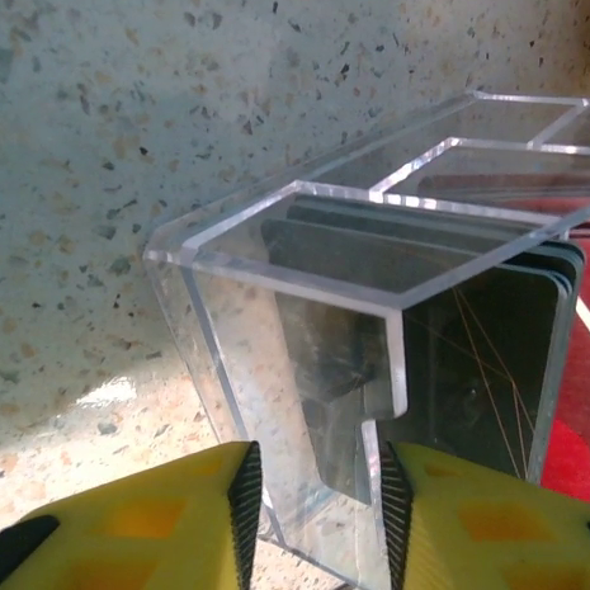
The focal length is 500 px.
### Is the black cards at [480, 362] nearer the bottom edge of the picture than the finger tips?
no

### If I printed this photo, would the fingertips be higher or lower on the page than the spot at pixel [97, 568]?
higher

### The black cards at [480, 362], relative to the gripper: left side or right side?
right

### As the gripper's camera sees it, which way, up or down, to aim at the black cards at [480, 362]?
up

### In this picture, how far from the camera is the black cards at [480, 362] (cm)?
about 9.0 centimeters

